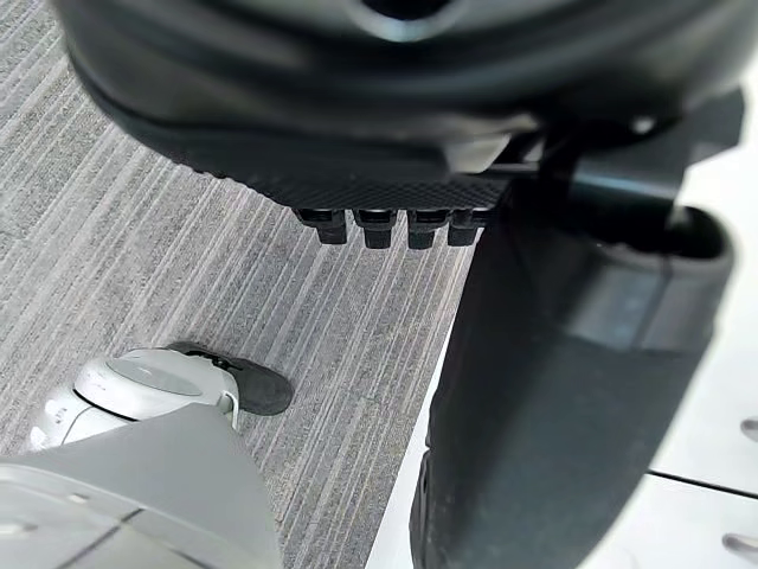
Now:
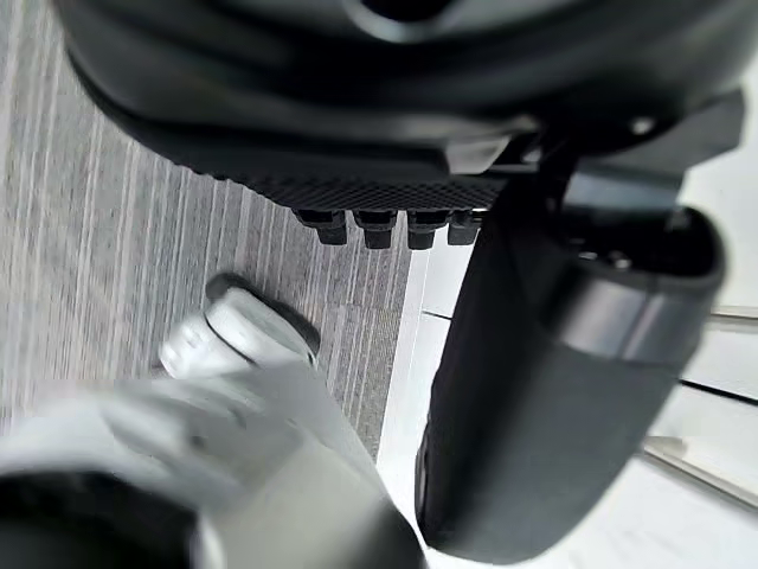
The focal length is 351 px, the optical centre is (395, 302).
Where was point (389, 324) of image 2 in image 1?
[402, 428]
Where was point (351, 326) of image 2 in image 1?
[365, 422]
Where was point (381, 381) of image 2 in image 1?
[383, 490]
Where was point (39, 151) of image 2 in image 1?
[144, 199]
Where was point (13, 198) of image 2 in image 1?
[101, 229]
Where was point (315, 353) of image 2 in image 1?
[324, 443]
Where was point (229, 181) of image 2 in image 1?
[296, 264]
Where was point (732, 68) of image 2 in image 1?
on the gripper
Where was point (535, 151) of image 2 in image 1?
on the gripper
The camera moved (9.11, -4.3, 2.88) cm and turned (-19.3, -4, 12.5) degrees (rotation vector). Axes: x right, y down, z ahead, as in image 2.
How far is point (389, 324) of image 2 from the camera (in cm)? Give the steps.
Same point in image 1: (402, 428)
Lens distortion: small
Without the rotation = (402, 428) rotated by (19.3, 4, -12.5) degrees = (439, 299)
Parallax in x = 439 − 389 = 50 px
Pixels from centre = 439 − 395 = 44 px
Depth = (focal length × move right − pixels from centre × move ahead) / parallax = (351 × 9.11 − 44 × 2.88) / 50 = (3197.61 − 126.72) / 50 = 3070.89 / 50 = 61.4 cm
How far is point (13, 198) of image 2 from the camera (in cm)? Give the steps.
Same point in image 1: (101, 229)
Lens distortion: too large to triangulate
Estimated depth ≈ 46.4 cm
